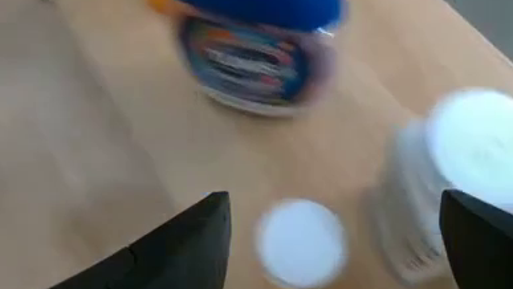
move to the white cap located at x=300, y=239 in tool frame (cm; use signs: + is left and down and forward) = (1.1, 1.9, 1.4)
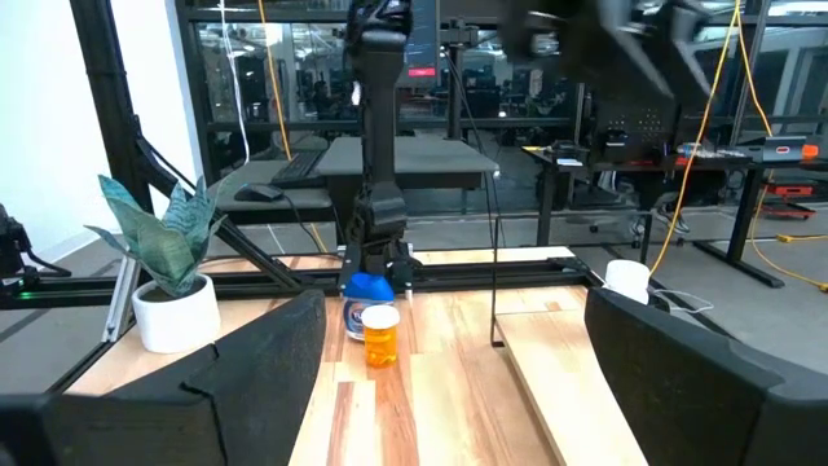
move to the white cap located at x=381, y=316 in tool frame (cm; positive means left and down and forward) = (6.2, 22.0, 35.0)
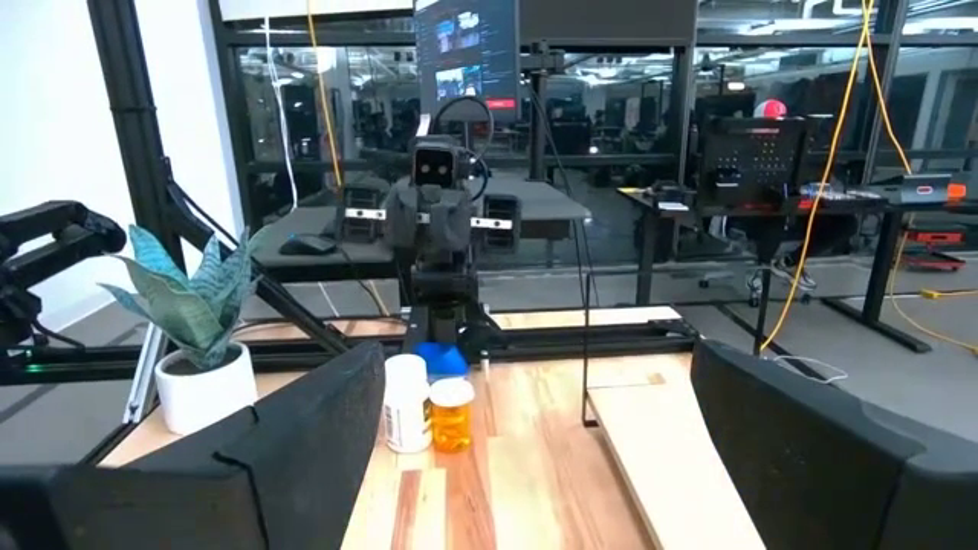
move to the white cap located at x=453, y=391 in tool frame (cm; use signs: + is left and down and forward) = (5.9, 23.7, 34.2)
